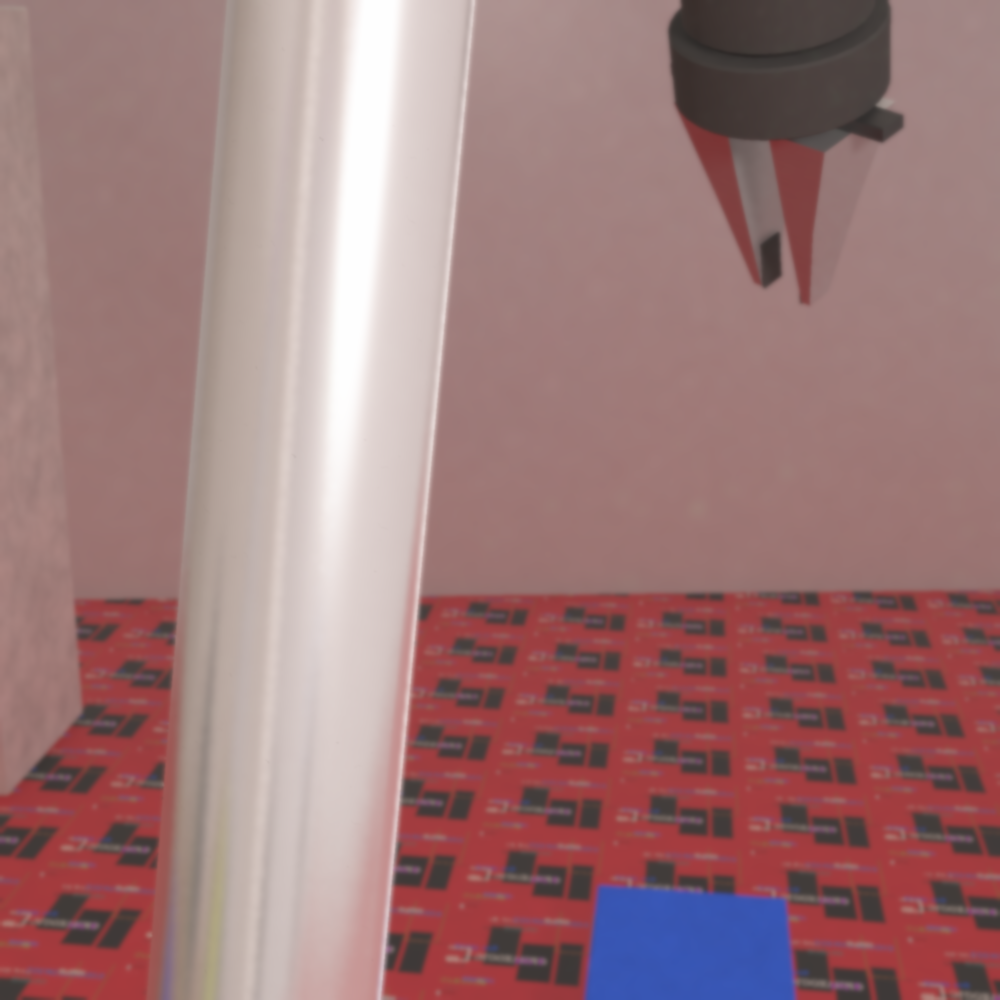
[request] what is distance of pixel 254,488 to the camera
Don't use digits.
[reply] twenty-five centimetres
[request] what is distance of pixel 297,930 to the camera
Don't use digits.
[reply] twenty-six centimetres
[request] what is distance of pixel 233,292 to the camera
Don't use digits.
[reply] twenty-five centimetres
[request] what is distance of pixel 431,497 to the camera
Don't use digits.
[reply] three hundred thirty-six centimetres
